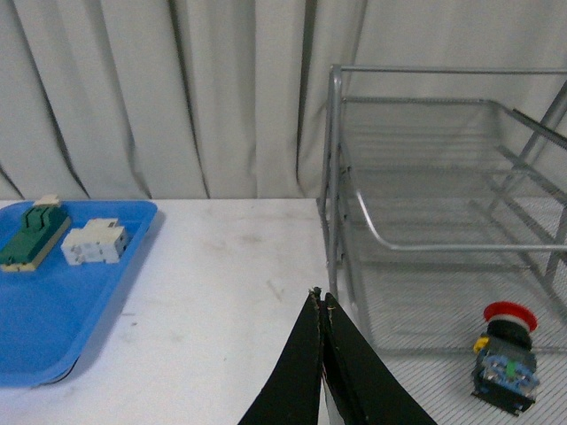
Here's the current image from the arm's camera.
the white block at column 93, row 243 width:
8.4 centimeters
